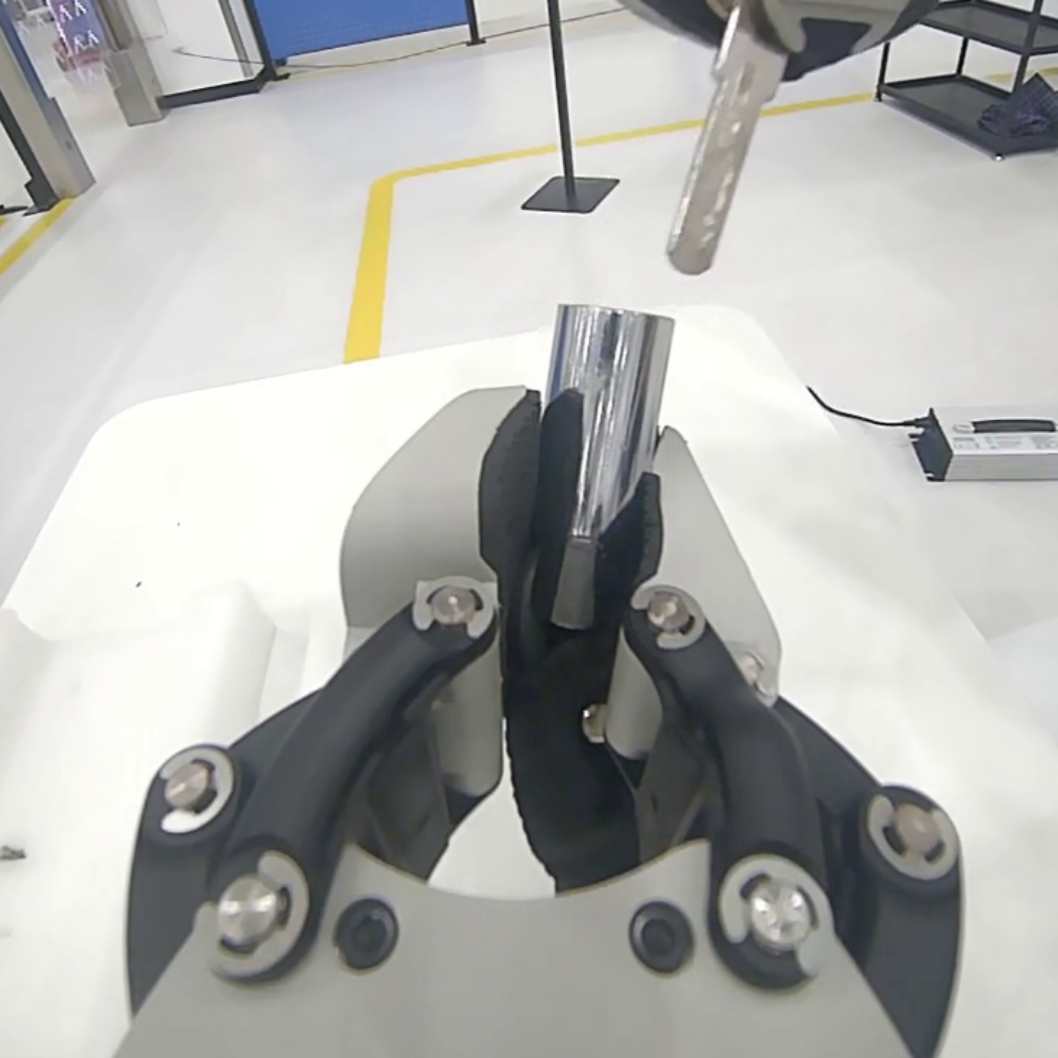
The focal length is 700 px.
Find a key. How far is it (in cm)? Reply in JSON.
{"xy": [751, 67], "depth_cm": 9.8}
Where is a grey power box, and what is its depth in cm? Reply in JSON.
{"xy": [1002, 443], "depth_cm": 121.7}
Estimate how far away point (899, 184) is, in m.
2.219
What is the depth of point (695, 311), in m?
0.629
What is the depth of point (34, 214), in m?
3.274
